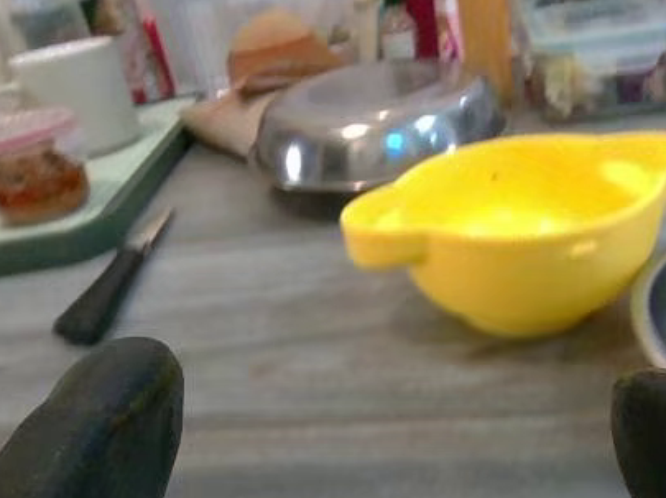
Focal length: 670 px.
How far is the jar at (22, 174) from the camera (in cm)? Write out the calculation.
Physical span: about 7.4 cm
Edge pixels: (8, 116), (34, 223)
Apparent span = sqrt((34 - 8)^2 + (223 - 116)^2) = 110 px
Depth = focal length * physical span / apparent span = 670 * 7.4 / 110 = 45.1 cm
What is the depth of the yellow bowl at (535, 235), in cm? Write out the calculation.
Physical span: about 11.1 cm
Edge pixels: (346, 241), (658, 232)
Apparent span = sqrt((658 - 346)^2 + (241 - 232)^2) = 312 px
Depth = focal length * physical span / apparent span = 670 * 11.1 / 312 = 23.8 cm
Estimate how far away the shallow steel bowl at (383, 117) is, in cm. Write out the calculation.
Physical span: about 15.4 cm
Edge pixels: (255, 164), (486, 81)
Apparent span = sqrt((486 - 255)^2 + (164 - 81)^2) = 245 px
Depth = focal length * physical span / apparent span = 670 * 15.4 / 245 = 42.1 cm
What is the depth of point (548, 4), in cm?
65.6
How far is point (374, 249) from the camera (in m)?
0.247
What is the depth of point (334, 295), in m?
0.325
